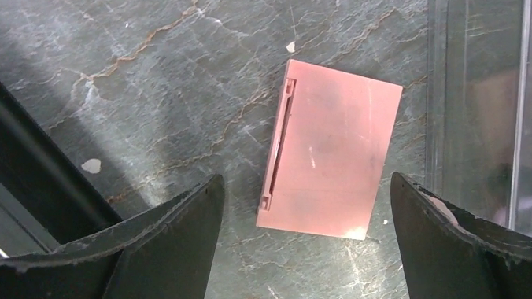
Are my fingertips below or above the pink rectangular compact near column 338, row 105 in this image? Below.
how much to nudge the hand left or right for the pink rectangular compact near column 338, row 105 Right 14 millimetres.
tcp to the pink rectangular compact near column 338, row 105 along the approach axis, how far Approximately 22 millimetres.
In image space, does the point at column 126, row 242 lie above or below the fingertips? Below.
